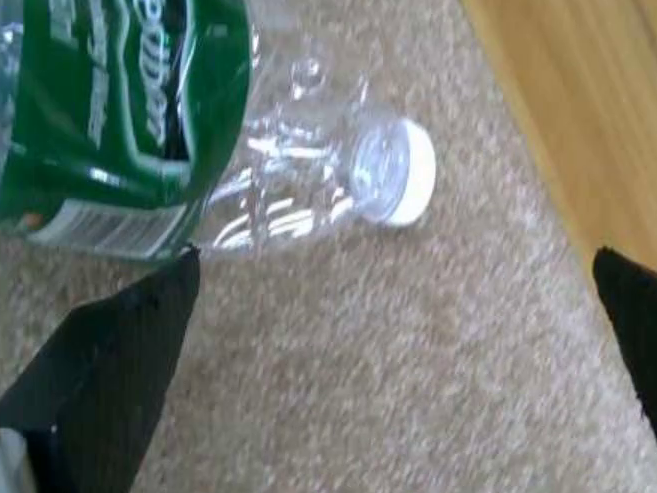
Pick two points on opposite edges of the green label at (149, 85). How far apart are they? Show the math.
Actual size ≈ 4.9 cm
Edge pixels: (20, 78), (247, 91)
Size in the image = √((247 − 20)² + (91 − 78)²) = 227 px
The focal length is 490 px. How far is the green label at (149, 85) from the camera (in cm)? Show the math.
Distance = focal length × actual size / size in the image = 490 × 4.9 / 227 = 10.6 cm
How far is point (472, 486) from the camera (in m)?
0.20
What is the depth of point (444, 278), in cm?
21.8
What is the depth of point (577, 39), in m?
0.23
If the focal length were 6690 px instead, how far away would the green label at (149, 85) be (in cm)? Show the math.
Distance = focal length × actual size / size in the image = 6690 × 4.9 / 227 = 144.4 cm
